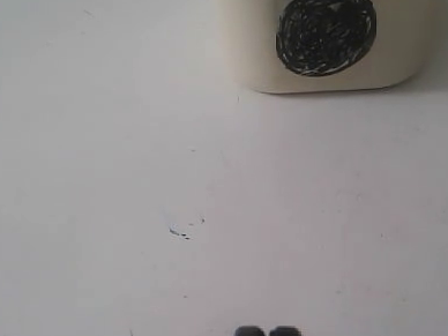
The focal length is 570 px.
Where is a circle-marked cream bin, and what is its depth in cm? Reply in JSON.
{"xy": [342, 28], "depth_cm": 38.3}
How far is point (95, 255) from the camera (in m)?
0.314
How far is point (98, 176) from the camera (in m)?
0.367
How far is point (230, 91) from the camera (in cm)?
43.6
